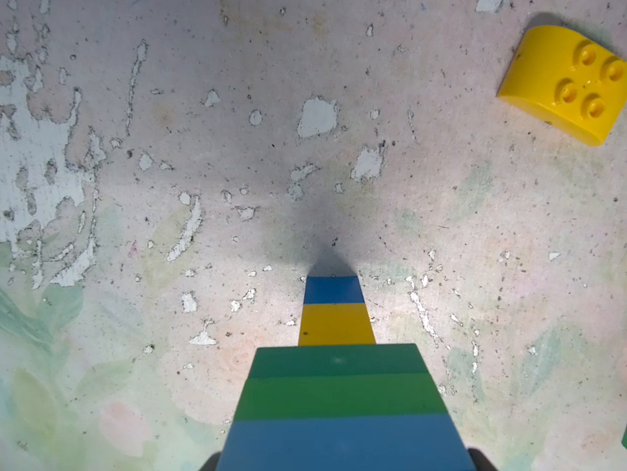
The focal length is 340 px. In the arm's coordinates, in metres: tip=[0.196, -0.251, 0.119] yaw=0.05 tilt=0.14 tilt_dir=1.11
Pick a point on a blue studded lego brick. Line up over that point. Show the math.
Blue studded lego brick: pixel (327, 290)
Spot straight below the gripper: (332, 287)
Offset right in the image ≈ -0.004 m
Offset up in the image ≈ 0.006 m
Image right, in the arm's axes = (cos(yaw), sin(yaw)) = (cos(0.05), sin(0.05)) = (0.999, 0.050)
Image up, in the arm's axes = (-sin(yaw), cos(yaw)) = (-0.050, 0.999)
Move = offset right × image right + offset up × image up = -0.004 × (0.999, 0.050) + 0.006 × (-0.050, 0.999) = (-0.004, 0.006) m
Target = tip + move = (0.196, -0.251) + (-0.004, 0.006) = (0.192, -0.245) m
Length of the move = √((-0.004)² + 0.006²) = 0.007 m
Lined up before moving (within 0.02 m)? 0.007 < 0.02, so yes
